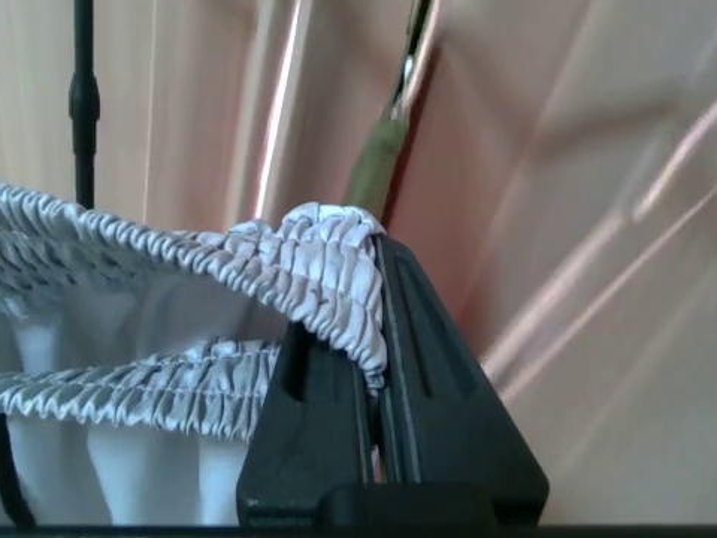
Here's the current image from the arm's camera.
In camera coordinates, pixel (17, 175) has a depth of 80.0 centimeters.
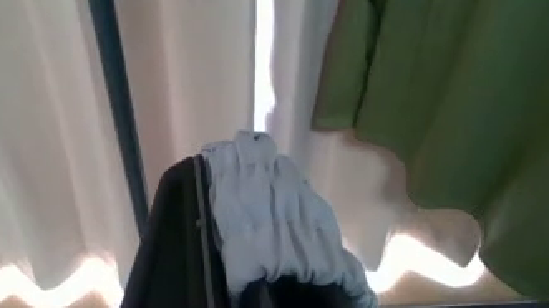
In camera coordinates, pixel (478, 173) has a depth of 67.4 centimeters.
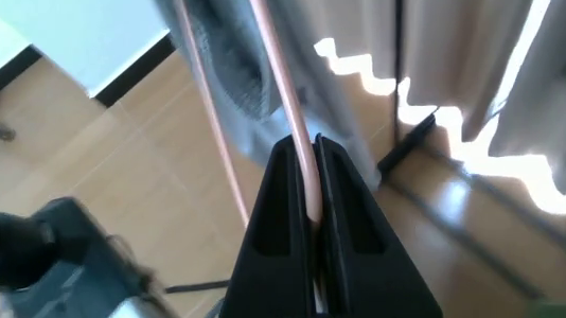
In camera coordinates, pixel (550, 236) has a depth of 86.0 centimeters.
